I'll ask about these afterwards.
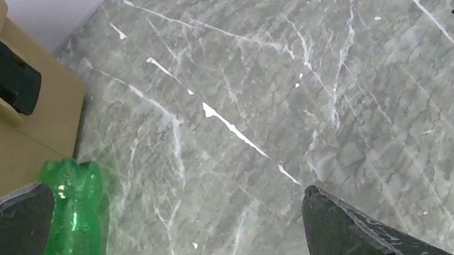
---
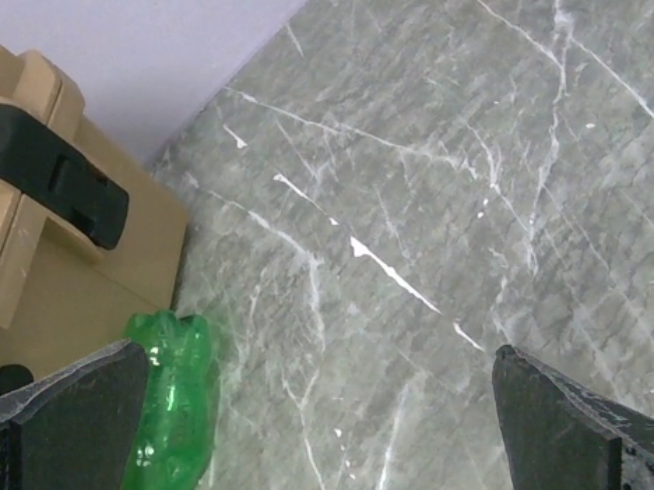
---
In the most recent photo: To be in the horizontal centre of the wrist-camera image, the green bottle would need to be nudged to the right.
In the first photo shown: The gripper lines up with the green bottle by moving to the left.
